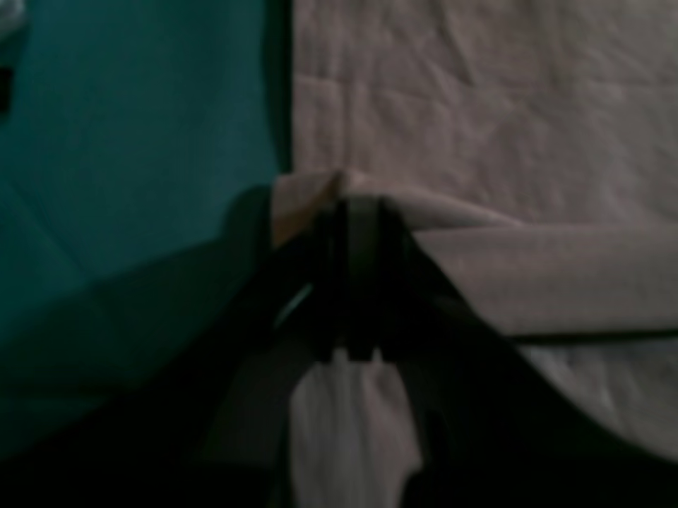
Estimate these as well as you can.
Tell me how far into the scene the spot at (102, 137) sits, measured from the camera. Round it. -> Its depth is about 13 centimetres.
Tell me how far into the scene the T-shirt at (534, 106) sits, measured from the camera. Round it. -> Its depth is about 14 centimetres.
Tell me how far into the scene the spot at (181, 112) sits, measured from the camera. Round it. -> Its depth is about 14 centimetres.
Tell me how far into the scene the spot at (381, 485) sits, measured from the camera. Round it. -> Its depth is about 11 centimetres.
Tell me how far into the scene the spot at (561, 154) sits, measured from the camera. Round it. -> Its depth is about 14 centimetres.
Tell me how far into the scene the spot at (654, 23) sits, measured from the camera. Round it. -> Its depth is about 15 centimetres.
